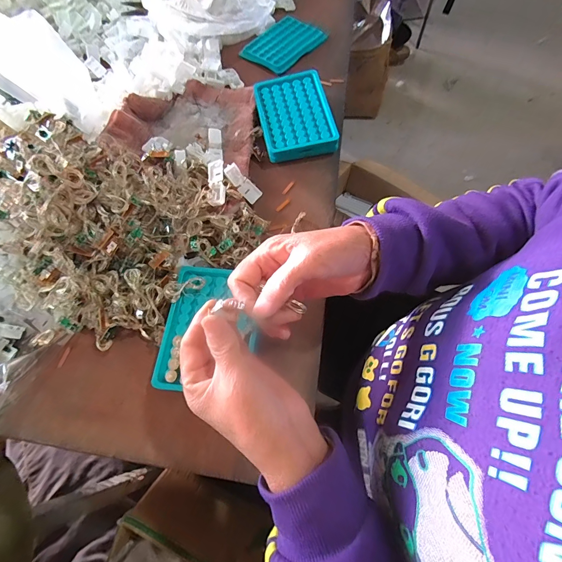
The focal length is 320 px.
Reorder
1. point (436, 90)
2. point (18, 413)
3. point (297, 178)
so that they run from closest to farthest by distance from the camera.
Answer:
point (18, 413), point (297, 178), point (436, 90)

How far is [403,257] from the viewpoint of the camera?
259mm

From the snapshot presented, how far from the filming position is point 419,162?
4.489ft

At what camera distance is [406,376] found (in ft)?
0.899

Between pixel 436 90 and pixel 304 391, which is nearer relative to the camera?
pixel 304 391

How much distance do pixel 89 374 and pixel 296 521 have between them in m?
0.260

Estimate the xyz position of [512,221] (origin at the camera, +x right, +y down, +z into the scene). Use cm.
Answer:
(20.4, -5.3, 28.7)

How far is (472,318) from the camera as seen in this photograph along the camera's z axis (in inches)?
9.10

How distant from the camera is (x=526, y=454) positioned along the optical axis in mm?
167

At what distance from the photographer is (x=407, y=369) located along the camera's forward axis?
276 millimetres

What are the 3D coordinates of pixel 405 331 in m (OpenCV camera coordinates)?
(0.117, 0.047, 0.309)

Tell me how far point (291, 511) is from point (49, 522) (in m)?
0.450

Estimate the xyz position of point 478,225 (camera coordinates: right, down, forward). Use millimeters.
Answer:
(172, -49, 283)

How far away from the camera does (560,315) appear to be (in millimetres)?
177

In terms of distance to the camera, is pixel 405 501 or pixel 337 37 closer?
pixel 405 501

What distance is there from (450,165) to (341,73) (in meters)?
1.048

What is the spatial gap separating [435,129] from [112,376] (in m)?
1.550

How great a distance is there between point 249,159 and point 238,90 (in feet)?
0.475

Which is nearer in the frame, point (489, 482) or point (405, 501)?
point (489, 482)

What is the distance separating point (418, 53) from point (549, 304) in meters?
1.893

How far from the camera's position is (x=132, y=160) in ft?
1.215

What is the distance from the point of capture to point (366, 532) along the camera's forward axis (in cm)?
22.3

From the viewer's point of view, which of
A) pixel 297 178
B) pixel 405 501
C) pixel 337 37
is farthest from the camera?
pixel 337 37
